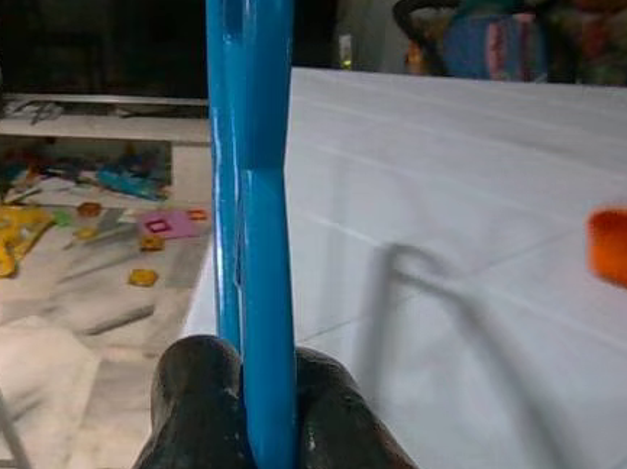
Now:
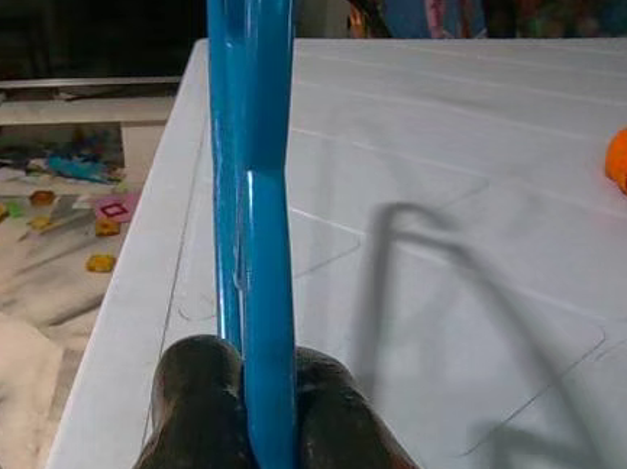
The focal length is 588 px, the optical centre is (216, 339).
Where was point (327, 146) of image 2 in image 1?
[403, 180]
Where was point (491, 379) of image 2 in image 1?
[587, 427]
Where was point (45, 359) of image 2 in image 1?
[81, 368]
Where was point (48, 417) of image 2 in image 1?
[80, 425]
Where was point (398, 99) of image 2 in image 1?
[471, 137]
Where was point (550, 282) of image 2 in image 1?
out of view
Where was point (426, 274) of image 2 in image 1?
[512, 315]
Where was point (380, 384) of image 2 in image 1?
[472, 422]
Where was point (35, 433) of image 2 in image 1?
[67, 440]
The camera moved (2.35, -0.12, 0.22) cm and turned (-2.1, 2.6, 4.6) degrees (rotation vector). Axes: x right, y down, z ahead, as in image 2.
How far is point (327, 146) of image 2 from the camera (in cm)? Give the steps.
Match in image 1: (403, 180)
Lens distortion: small
Corrected for the turn = (403, 180) rotated by (2.1, -2.6, -4.6) degrees = (362, 145)
Shift in x = 362 - 327 = 35 px
Pixels from centre = 362 - 216 = 146 px
Depth = (focal length * move right - pixels from centre * move ahead) / shift = (588 * 2.35 - 146 * 0.22) / 35 = (1381.8 - 32.12) / 35 = 1349.68 / 35 = 38.6 cm
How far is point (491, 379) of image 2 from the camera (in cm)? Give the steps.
Match in image 1: (587, 427)
Lens distortion: small
Corrected for the turn = (587, 427) rotated by (2.1, -2.6, -4.6) degrees = (554, 375)
Shift in x = 554 - 491 = 63 px
Pixels from centre = 554 - 216 = 338 px
Depth = (focal length * move right - pixels from centre * move ahead) / shift = (588 * 2.35 - 338 * 0.22) / 63 = (1381.8 - 74.36) / 63 = 1307.44 / 63 = 20.8 cm
